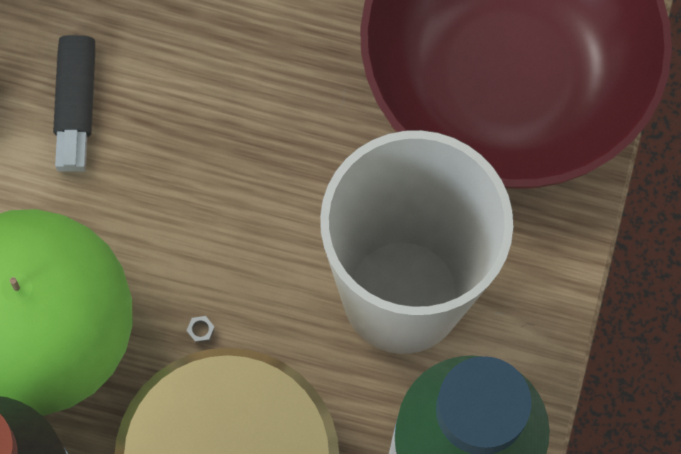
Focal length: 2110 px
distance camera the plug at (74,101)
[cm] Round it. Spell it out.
eighty-six centimetres
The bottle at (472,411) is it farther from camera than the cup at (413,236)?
no
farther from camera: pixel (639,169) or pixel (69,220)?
pixel (639,169)
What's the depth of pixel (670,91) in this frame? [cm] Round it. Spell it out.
one hundred sixty-three centimetres
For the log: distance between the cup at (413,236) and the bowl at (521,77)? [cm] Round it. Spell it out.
eight centimetres
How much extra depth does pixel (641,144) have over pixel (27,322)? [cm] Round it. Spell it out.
eighty-five centimetres
